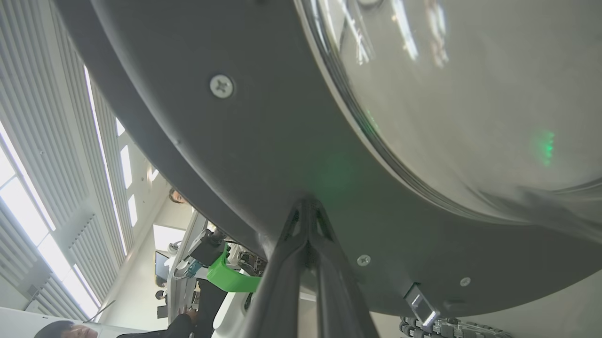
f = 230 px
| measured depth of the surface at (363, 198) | 106 millimetres |
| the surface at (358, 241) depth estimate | 118 millimetres |
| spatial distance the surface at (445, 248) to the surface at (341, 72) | 110 millimetres |
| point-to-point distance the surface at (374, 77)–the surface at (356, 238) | 76 millimetres |
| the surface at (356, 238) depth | 116 millimetres |
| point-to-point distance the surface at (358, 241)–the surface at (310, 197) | 38 millimetres |
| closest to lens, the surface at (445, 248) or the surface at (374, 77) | the surface at (374, 77) |
